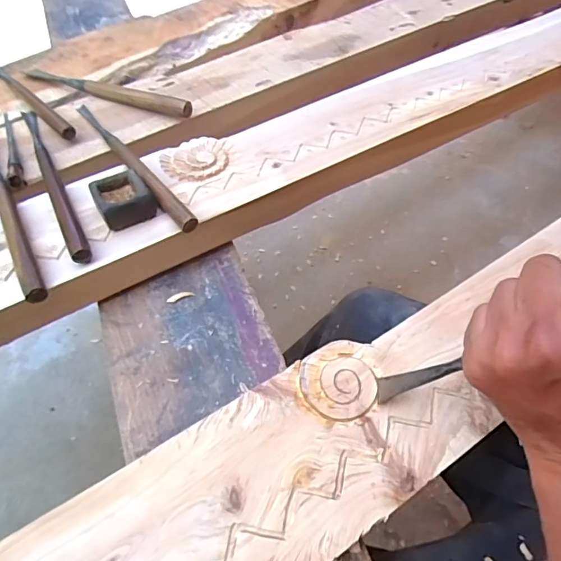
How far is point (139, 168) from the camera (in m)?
0.456
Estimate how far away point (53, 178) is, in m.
0.443
